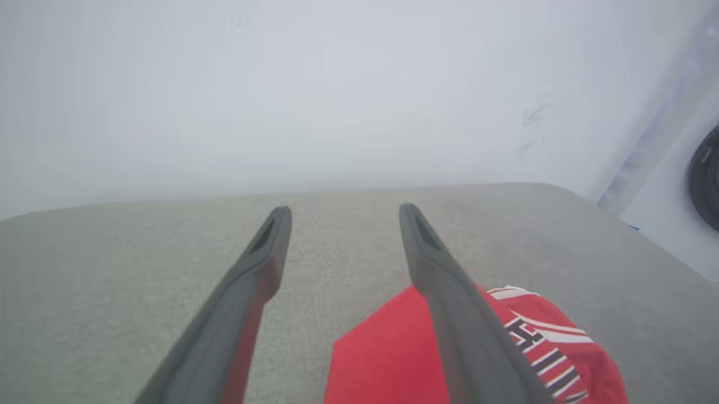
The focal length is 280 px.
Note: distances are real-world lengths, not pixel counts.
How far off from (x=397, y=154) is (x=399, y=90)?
0.159 metres

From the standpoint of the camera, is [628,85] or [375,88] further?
[628,85]

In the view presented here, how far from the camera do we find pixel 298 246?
33.2 centimetres

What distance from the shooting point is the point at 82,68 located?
446 millimetres

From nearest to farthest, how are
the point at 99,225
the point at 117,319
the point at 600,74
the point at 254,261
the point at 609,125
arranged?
the point at 254,261, the point at 117,319, the point at 99,225, the point at 600,74, the point at 609,125

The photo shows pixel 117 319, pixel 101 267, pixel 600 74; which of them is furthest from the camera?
pixel 600 74

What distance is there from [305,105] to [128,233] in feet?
1.255

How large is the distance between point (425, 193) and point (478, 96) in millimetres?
359

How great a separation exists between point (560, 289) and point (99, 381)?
46.2 centimetres

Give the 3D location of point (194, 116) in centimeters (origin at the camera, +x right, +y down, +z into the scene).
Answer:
(-31.8, -15.1, 53.5)

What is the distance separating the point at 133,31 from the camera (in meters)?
0.439

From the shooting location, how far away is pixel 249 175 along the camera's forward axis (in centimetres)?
63.1

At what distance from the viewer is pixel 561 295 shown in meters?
0.318

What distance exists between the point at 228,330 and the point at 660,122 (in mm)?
1307

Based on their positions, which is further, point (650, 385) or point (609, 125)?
point (609, 125)

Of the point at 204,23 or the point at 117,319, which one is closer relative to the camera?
the point at 117,319

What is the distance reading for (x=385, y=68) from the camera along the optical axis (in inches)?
22.66

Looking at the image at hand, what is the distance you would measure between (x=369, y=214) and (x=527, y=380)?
13.82 inches

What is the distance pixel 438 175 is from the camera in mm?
772

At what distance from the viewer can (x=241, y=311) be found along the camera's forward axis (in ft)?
0.219

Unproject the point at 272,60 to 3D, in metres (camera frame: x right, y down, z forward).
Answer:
(-0.160, -0.251, 0.516)

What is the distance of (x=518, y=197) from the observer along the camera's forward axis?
501 mm

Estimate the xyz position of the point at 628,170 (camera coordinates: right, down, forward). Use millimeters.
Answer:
(995, -83, 958)
